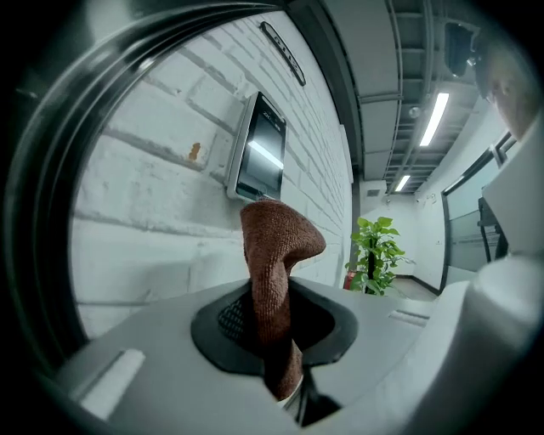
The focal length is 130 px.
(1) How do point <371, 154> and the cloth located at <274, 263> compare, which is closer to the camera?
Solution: cloth located at <274, 263>
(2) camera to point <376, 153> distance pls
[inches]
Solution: 79.8
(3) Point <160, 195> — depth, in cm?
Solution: 8.0
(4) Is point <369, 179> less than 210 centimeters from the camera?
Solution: no
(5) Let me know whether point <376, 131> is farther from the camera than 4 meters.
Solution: no
